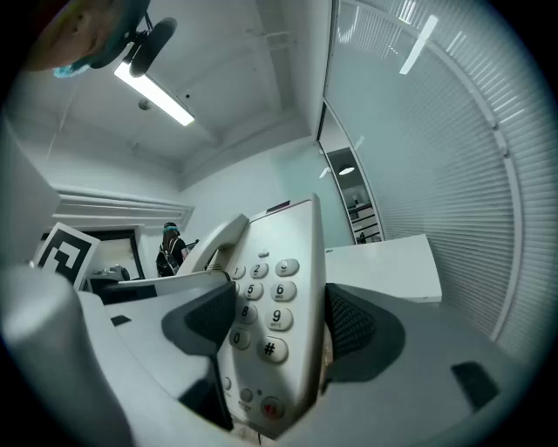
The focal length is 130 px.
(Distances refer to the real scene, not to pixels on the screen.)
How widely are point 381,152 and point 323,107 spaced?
1.067 metres

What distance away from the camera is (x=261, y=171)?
2249 millimetres

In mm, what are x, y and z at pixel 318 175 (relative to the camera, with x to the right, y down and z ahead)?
(637, -721, 2060)

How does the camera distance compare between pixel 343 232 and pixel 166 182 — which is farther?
pixel 166 182

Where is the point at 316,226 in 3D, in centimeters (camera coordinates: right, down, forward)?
(3.2, 0.7, 11.3)

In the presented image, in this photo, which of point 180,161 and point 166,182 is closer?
point 166,182

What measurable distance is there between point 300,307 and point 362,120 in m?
1.303

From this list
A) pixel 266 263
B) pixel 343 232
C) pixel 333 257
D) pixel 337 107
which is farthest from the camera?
pixel 343 232

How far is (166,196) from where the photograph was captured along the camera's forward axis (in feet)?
7.443

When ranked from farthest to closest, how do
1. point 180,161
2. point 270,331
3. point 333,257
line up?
point 180,161
point 333,257
point 270,331

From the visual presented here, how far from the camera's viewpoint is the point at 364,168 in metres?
1.075

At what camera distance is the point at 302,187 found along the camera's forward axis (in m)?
2.105

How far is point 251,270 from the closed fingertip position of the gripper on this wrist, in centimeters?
2.0

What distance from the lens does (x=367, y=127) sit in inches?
31.26

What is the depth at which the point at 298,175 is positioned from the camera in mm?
2121

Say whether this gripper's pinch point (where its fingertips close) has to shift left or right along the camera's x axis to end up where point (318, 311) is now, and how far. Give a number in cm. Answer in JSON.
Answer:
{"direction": "right", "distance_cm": 3.2}

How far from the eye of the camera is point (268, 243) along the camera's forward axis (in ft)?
0.397

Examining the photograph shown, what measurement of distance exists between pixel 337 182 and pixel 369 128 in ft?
4.151

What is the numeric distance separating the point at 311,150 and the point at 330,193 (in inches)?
32.12

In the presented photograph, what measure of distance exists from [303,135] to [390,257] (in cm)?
238.7

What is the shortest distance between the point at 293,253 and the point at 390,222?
1.262 metres

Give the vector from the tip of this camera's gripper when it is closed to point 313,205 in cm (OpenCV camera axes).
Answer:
(4.0, -6.6, 2.1)

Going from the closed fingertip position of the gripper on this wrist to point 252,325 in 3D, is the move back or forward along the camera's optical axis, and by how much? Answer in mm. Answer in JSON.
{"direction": "back", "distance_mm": 26}

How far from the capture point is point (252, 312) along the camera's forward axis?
0.286 ft

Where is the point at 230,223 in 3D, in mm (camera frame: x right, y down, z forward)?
(-55, 6, 141)

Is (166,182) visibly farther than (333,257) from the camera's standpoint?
Yes

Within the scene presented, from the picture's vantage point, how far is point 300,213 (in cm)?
12.7
